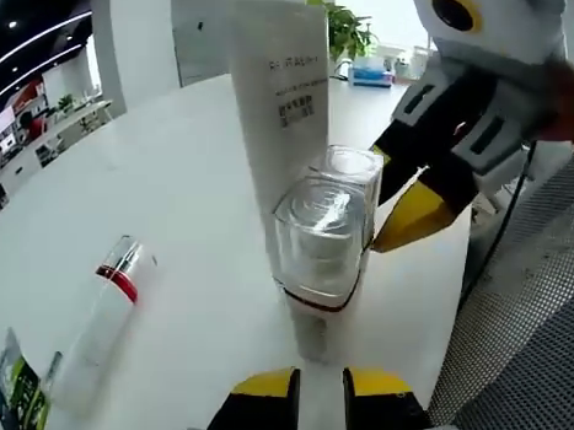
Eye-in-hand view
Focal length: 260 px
Measure how far the spot at (161, 424) and the spot at (466, 275) are from each other. (Unit: meters) 0.285 meters
Camera distance of the spot at (242, 331)? (Unit: meters) 0.172 meters
Which has the larger distance to the camera, the spot at (161, 424) or the spot at (252, 43)? the spot at (161, 424)
Is the camera more than 0.08 meters away from the spot at (463, 343)? Write 1 for yes and 0 for no. 1
I'd like the distance from the camera to the spot at (466, 275). (Unit: meters) 0.198 meters
Need depth of the spot at (274, 203) from the camera. (Unit: meters) 0.117 meters
Find the distance between the spot at (252, 43) and the spot at (242, 331). (Unit: meters) 0.173 meters
